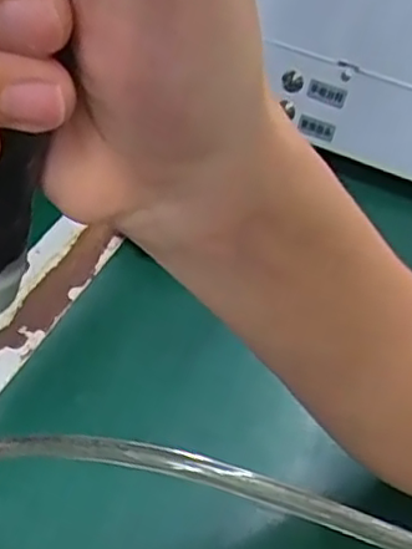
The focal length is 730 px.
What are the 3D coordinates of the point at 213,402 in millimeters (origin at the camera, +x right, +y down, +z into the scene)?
(4, 68, 383)

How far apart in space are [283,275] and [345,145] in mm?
417

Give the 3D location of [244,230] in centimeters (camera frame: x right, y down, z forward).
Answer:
(0.9, -1.0, 18.1)

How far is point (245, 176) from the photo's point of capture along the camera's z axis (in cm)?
16.5

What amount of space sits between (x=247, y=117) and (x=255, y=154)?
1.3 centimetres

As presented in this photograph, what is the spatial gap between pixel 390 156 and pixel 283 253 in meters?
0.41

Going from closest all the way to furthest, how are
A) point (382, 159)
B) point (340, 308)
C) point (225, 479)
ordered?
point (225, 479) < point (340, 308) < point (382, 159)

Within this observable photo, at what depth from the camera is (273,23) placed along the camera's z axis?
2.263ft

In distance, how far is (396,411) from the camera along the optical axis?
270 millimetres

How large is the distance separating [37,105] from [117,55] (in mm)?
18

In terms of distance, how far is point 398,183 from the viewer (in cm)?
59.5

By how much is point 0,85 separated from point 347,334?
0.14m

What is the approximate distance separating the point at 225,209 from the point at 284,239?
0.079 feet

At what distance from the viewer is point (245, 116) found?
0.15m

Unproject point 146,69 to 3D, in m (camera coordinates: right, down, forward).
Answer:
(-0.010, -0.034, 0.126)

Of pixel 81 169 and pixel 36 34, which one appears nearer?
pixel 36 34

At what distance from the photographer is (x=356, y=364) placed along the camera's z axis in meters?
0.24

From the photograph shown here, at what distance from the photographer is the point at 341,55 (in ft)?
2.29

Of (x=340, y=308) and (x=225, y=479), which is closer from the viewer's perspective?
(x=225, y=479)

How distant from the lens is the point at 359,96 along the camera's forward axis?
1.869 feet

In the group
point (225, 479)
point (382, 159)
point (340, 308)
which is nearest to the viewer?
point (225, 479)

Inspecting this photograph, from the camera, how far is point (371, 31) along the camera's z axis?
65.4cm
